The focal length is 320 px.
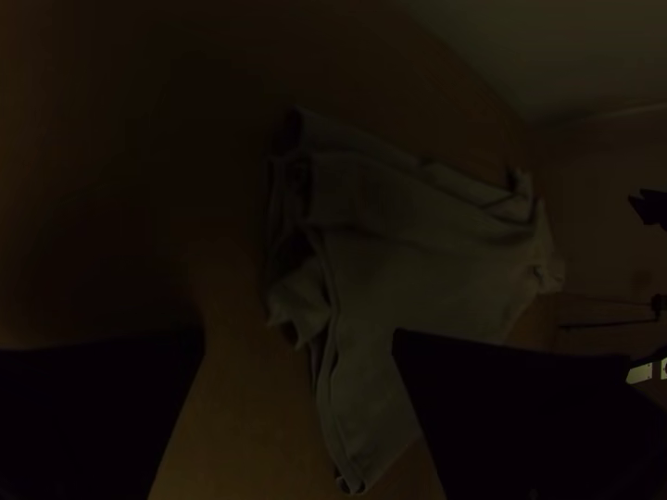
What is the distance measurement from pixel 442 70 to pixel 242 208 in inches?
12.69

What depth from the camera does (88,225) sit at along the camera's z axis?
84mm

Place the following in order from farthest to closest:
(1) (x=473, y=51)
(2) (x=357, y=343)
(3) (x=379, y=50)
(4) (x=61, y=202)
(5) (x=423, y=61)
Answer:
(1) (x=473, y=51) → (5) (x=423, y=61) → (3) (x=379, y=50) → (2) (x=357, y=343) → (4) (x=61, y=202)

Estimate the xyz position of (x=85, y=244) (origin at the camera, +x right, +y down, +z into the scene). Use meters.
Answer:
(-0.082, -0.002, 0.083)

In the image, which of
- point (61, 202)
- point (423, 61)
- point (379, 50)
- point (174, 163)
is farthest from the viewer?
point (423, 61)

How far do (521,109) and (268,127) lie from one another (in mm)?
880

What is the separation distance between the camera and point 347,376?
0.484 ft

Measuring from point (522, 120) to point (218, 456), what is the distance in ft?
3.16

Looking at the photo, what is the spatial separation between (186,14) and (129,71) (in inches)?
1.95

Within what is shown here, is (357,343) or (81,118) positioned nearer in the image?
(81,118)

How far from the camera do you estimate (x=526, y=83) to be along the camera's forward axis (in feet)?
1.90

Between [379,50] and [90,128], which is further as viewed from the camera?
[379,50]

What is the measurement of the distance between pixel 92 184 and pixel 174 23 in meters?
0.09

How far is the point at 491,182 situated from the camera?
13.81 inches

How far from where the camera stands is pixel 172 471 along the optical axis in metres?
0.09

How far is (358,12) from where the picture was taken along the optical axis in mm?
218

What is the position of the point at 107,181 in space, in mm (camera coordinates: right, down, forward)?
(-78, -25, 90)

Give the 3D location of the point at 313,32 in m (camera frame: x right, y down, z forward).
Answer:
(-0.009, -0.142, 0.174)

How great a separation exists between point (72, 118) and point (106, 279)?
0.06 metres

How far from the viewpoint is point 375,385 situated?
0.15 metres

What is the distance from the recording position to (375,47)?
0.22 meters

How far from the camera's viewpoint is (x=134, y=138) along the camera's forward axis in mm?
98

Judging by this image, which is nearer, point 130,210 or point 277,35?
point 130,210
